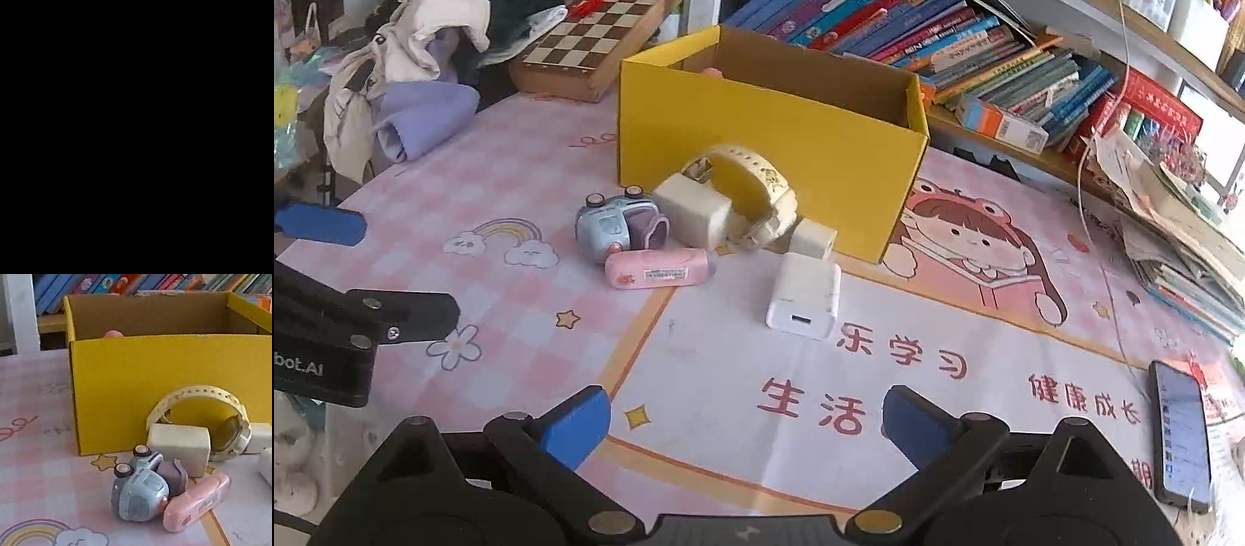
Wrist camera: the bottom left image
The cream block at (178, 443) vs the blue toy car at (139, 490), which is nearer the lens?
(A) the blue toy car
(B) the cream block
Answer: (A) the blue toy car
Any idea how far the pale yellow watch at (204, 408) is from the cream block at (178, 443)?
(A) 0.21 m
(B) 0.05 m
(C) 0.10 m
Answer: (B) 0.05 m
From where this photo was taken, how far away is pixel (263, 426)?
(A) 0.38 m
(B) 0.53 m
(C) 0.27 m
(D) 0.19 m
Answer: (A) 0.38 m
the depth at pixel (176, 387)?
(A) 1.58 m
(B) 0.17 m
(C) 0.75 m
(D) 0.36 m
Answer: (D) 0.36 m
